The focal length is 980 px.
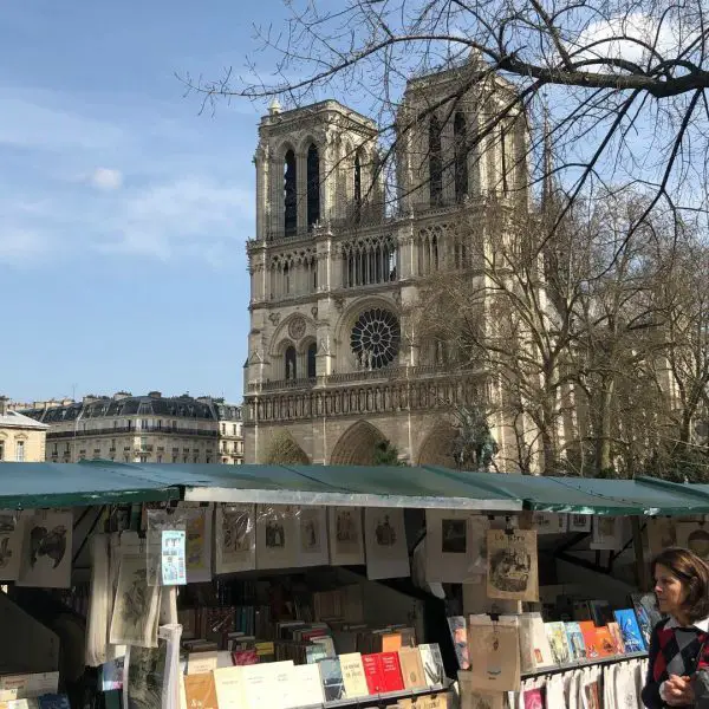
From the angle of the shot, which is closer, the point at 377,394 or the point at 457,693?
the point at 457,693

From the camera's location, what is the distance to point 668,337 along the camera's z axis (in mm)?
19188

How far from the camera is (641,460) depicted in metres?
17.7

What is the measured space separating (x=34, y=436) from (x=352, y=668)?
5462 cm

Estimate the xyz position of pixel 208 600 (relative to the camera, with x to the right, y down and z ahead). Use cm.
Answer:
(-84, 142, 568)

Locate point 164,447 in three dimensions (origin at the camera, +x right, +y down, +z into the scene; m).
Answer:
(-14.43, 7.06, 74.81)

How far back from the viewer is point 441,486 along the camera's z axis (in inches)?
210

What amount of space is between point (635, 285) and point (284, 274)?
32.2 meters

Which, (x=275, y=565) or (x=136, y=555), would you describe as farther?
(x=275, y=565)

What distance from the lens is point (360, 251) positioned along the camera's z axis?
47094mm

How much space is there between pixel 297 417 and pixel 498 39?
41.6 metres

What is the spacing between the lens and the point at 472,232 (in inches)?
727

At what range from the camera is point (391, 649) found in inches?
211

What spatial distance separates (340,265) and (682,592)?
4436 cm

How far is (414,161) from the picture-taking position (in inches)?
265

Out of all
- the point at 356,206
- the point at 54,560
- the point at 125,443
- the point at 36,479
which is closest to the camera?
the point at 36,479

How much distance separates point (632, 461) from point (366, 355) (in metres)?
28.9

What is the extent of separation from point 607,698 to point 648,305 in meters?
13.1

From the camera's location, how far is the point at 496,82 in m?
6.35

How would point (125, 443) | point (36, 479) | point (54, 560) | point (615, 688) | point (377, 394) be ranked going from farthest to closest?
point (125, 443) > point (377, 394) > point (615, 688) > point (54, 560) > point (36, 479)

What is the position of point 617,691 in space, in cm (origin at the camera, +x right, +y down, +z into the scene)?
(157, 201, 587)

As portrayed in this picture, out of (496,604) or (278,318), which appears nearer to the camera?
(496,604)

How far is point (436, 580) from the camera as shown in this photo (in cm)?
582
